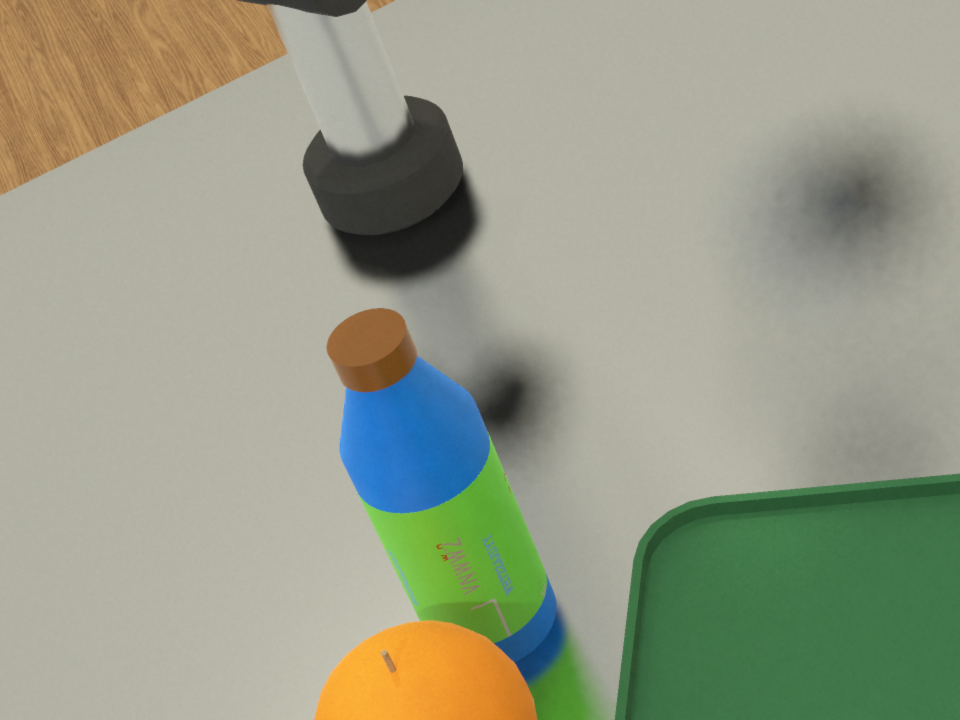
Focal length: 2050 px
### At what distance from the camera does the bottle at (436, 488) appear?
About 29.5 inches.

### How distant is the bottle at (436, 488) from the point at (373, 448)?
I get 1.1 inches.

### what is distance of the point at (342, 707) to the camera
About 28.7 inches from the camera.

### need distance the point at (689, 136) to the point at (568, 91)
3.5 inches or so.

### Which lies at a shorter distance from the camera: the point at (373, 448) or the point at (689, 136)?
The point at (373, 448) is nearer.

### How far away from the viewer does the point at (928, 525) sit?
That's 31.5 inches.

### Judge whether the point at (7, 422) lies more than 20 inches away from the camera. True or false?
True.

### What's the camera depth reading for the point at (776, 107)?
It's roughly 40.5 inches from the lens.

